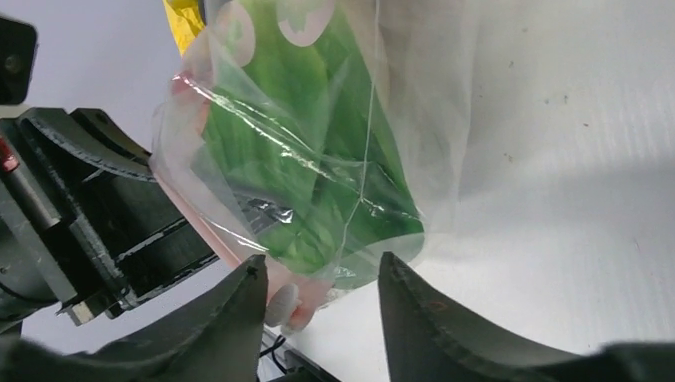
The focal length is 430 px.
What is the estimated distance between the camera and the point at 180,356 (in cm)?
6.2

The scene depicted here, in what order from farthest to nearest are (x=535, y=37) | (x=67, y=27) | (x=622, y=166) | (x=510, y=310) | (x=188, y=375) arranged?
1. (x=67, y=27)
2. (x=510, y=310)
3. (x=535, y=37)
4. (x=622, y=166)
5. (x=188, y=375)

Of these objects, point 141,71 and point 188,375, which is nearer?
point 188,375

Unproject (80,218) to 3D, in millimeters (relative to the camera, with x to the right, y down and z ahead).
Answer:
(-117, 12, 190)

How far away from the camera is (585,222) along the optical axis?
197 millimetres

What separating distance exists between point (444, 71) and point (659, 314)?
160mm

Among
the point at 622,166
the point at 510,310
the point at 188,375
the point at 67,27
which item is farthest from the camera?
the point at 67,27

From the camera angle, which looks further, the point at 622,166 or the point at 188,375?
the point at 622,166

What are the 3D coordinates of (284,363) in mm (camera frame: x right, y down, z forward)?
(-86, 273, 675)

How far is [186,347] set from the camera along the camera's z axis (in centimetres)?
6.8

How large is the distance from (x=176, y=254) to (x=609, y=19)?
0.213 m

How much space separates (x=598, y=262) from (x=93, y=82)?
0.845m

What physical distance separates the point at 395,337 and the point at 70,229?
0.159 m

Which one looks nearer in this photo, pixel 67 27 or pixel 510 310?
pixel 510 310

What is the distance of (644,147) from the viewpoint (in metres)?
0.170

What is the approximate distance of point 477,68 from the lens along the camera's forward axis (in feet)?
0.784

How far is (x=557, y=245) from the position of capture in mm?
211

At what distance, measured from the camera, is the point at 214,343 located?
7.9 cm

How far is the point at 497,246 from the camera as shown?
246 millimetres

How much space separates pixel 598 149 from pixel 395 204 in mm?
89

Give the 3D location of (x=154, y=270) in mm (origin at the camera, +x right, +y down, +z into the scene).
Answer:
(-90, 39, 207)

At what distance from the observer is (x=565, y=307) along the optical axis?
0.698ft

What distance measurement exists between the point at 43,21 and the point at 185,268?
2.574 feet
